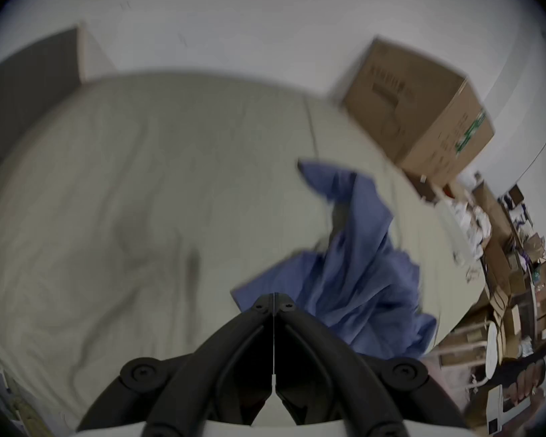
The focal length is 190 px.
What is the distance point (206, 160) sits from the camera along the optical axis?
35.0 cm

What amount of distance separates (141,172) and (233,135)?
8.98 inches

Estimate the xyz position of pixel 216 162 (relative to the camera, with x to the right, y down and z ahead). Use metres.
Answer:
(-0.113, -0.112, 0.356)

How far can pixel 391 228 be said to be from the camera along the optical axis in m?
0.41

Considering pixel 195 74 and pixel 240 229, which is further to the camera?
pixel 195 74

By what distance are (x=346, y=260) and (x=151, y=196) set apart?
0.34 metres

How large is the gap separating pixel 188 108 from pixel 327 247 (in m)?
0.52

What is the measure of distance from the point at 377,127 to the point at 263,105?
52.5cm

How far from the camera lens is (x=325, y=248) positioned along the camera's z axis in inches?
12.31

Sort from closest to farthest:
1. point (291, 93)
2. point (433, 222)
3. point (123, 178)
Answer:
point (123, 178), point (433, 222), point (291, 93)

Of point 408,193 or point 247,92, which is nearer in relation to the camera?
point 408,193

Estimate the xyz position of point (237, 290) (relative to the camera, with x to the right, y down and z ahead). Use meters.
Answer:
(-0.045, 0.092, 0.232)

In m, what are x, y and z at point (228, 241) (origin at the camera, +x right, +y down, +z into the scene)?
(-0.065, 0.033, 0.270)

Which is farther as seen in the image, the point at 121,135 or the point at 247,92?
the point at 247,92

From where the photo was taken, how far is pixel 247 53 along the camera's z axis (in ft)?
2.23

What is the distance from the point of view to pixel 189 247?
247 millimetres

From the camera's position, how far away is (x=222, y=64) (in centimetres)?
70.4

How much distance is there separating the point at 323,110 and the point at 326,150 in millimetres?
374

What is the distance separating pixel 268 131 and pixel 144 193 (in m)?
0.35

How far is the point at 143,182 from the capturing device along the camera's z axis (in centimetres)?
28.0

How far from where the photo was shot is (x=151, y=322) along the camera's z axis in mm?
178

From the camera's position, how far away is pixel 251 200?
1.066 feet

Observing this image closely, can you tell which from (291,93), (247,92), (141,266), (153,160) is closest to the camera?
(141,266)
